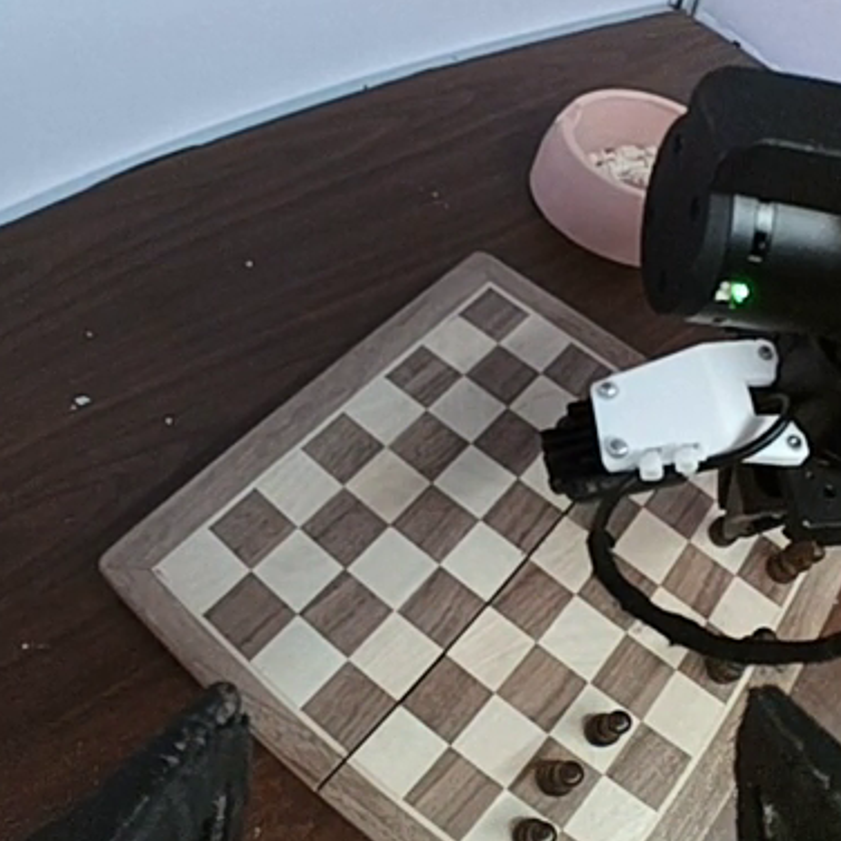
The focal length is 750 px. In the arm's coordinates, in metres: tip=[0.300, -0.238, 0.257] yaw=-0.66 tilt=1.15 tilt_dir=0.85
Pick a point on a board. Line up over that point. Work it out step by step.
Board: at (374, 564)
Going straight down, the gripper lands at: (414, 829)
Offset right in the image ≈ -0.024 m
Offset up in the image ≈ 0.118 m
Image right, in the arm's axes = (cos(yaw), sin(yaw)) = (cos(-0.66), sin(-0.66)) = (0.790, -0.613)
Image up, in the arm's axes = (-sin(yaw), cos(yaw)) = (0.613, 0.790)
Move = offset right × image right + offset up × image up = -0.024 × (0.790, -0.613) + 0.118 × (0.613, 0.790) = (0.053, 0.108) m
Target = tip + move = (0.300, -0.238) + (0.053, 0.108) = (0.353, -0.130) m
Distance to move = √(0.053² + 0.108²) = 0.120 m
Already lined up (within 0.02 m)? 0.120 ≥ 0.02, so no
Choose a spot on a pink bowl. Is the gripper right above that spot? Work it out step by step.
Pink bowl: at (589, 206)
Going straight down, the gripper lands at: (414, 829)
Offset right in the image ≈ 0.092 m
Offset up in the image ≈ 0.380 m
Image right, in the arm's axes = (cos(yaw), sin(yaw)) = (cos(-0.66), sin(-0.66)) = (0.790, -0.613)
Image up, in the arm's axes = (-sin(yaw), cos(yaw)) = (0.613, 0.790)
Move = offset right × image right + offset up × image up = 0.092 × (0.790, -0.613) + 0.380 × (0.613, 0.790) = (0.306, 0.244) m
Target = tip + move = (0.300, -0.238) + (0.306, 0.244) = (0.606, 0.006) m
Distance to move = √(0.306² + 0.244²) = 0.391 m
Lined up (within 0.02 m)? 0.391 ≥ 0.02, so no
